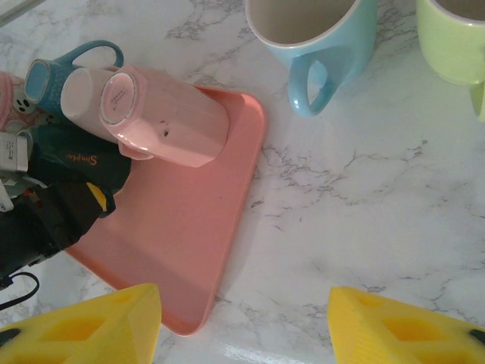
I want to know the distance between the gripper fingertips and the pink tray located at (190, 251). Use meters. roughly 0.253 m
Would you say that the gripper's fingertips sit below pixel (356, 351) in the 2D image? no
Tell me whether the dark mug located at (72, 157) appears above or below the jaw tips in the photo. above
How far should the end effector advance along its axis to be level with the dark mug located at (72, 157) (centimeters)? roughly 24.6 cm
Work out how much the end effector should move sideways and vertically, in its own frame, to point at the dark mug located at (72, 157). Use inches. left by 7.7 in and down by 1.6 in
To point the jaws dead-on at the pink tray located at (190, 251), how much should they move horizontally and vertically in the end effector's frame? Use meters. left by 0.061 m and down by 0.137 m
